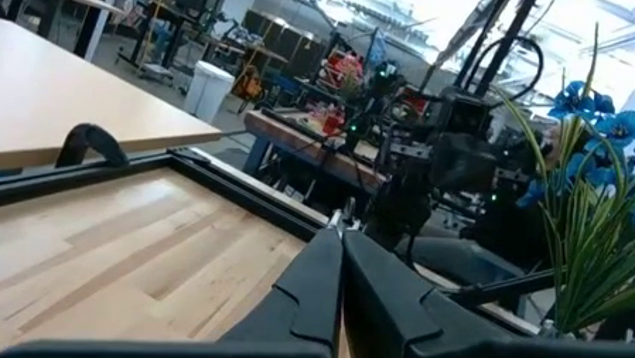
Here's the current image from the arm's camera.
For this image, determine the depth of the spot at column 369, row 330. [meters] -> 0.079 meters
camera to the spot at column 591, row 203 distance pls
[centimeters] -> 42.5 centimeters
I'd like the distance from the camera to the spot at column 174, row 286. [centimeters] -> 44.6 centimeters
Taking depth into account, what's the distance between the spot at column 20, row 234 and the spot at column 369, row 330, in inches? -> 16.9 inches
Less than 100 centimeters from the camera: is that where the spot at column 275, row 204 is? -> yep
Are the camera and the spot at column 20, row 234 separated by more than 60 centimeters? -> nope
